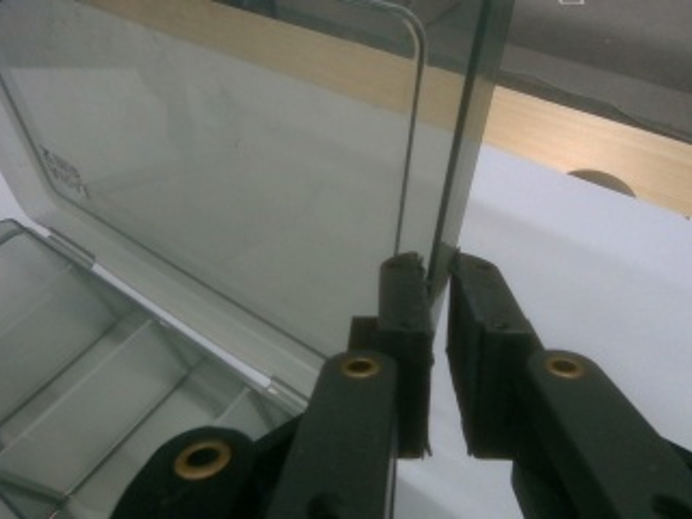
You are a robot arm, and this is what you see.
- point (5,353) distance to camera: 18.9 cm.
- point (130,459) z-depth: 18.5 cm.
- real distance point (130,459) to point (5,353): 6.2 cm.
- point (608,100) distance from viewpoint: 140.8 cm.
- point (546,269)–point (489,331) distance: 16.8 cm.
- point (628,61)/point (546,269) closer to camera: Point (546,269).
